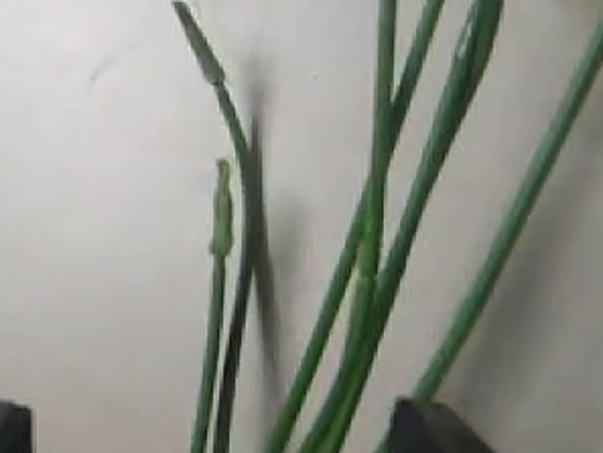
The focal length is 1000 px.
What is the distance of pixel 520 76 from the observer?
190 mm

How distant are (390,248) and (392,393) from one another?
0.028m

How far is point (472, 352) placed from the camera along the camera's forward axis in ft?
0.633

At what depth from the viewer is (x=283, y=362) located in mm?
206

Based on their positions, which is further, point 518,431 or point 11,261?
point 11,261

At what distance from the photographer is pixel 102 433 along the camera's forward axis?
218mm

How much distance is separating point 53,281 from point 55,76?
0.159 feet

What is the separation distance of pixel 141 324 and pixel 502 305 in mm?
77

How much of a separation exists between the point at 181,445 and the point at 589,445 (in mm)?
81

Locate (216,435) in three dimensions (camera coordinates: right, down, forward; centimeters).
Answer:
(-1.8, 4.4, 20.9)

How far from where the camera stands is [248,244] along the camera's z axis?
0.211 meters

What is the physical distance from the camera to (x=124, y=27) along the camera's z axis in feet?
0.740

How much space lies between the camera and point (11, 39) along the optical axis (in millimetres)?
237

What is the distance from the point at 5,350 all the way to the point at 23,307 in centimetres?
1.1

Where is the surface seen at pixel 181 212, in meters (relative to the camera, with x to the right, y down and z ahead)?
(-0.026, -0.003, 0.217)

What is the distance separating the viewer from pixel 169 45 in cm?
22.1

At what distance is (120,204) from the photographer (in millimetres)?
222

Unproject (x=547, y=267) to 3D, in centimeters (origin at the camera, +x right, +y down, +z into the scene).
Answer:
(4.5, 0.7, 18.9)

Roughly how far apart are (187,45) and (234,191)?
0.115 feet
